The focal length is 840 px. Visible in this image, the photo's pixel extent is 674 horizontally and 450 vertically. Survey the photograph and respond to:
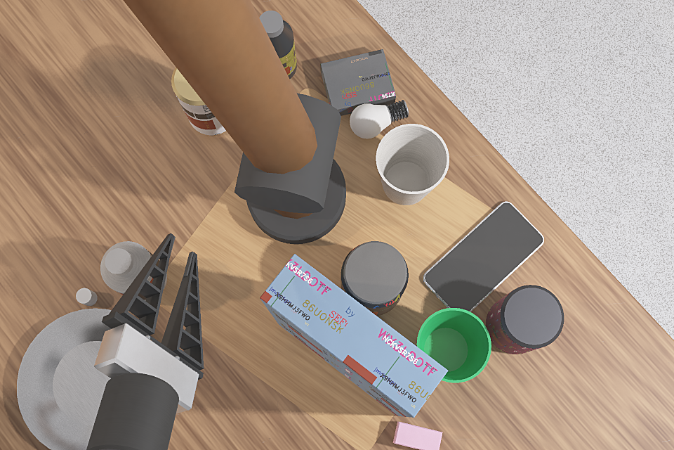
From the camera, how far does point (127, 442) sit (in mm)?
602

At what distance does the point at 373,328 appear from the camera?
816 mm

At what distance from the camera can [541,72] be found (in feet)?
6.081

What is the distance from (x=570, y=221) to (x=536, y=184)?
104 millimetres

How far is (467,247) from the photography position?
43.08 inches

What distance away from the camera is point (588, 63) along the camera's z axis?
1857mm

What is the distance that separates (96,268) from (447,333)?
1.519 feet

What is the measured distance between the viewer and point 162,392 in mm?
638

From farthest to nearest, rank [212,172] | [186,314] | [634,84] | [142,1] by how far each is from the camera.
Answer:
[634,84], [212,172], [186,314], [142,1]

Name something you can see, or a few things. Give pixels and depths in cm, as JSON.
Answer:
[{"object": "cup", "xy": [411, 162], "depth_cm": 112.3}]

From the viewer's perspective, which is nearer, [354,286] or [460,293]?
[354,286]

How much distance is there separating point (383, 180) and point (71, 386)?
18.52 inches

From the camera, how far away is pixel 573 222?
178.0cm

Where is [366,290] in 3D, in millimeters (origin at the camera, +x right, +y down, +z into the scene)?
(35, 75, 979)

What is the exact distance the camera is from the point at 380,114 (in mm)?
1100

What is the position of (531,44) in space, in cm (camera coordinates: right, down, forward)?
(43.2, -39.9, 186.8)

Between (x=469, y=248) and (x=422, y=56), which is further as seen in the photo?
(x=422, y=56)

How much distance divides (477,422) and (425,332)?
13.7 centimetres
